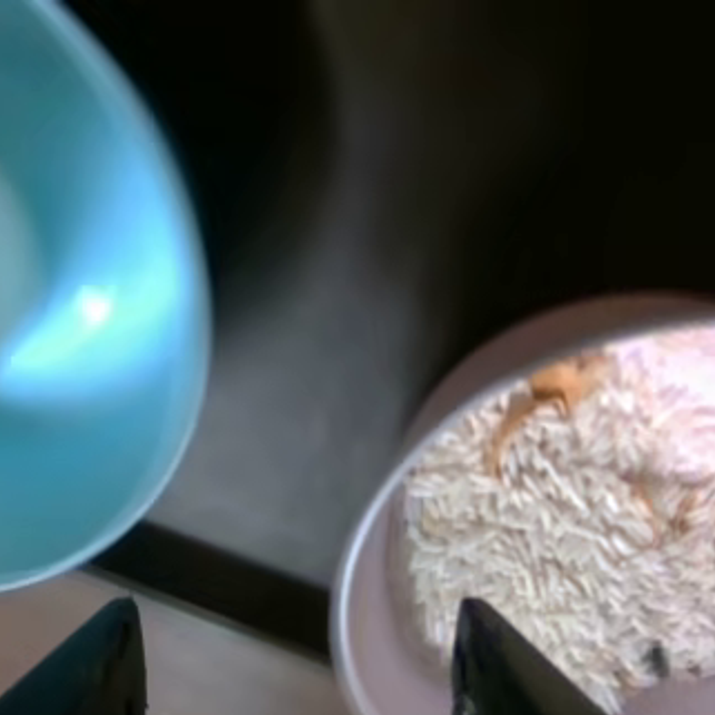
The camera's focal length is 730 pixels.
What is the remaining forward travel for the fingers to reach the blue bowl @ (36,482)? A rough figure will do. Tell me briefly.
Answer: 7 centimeters or so.
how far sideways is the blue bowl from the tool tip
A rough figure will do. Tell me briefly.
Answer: Looks like 6 centimeters left.
